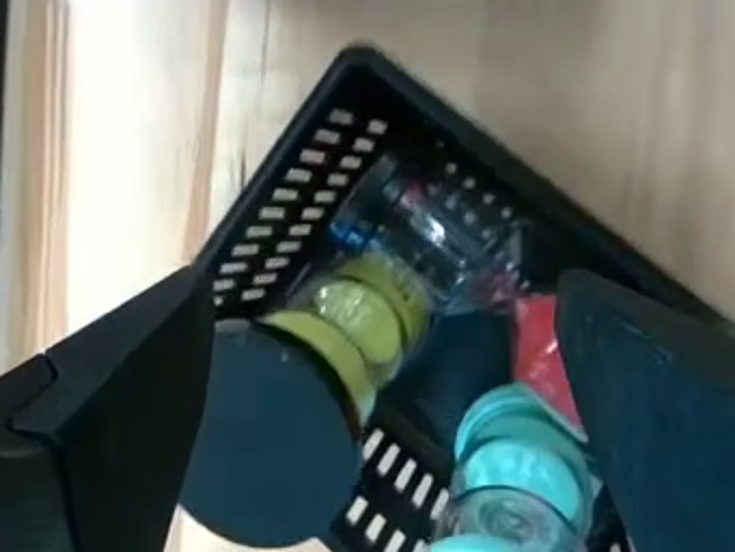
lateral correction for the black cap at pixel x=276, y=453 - Left
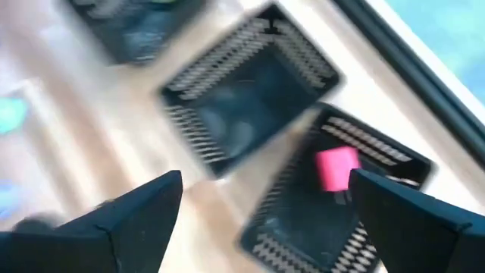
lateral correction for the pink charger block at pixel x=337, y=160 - Right
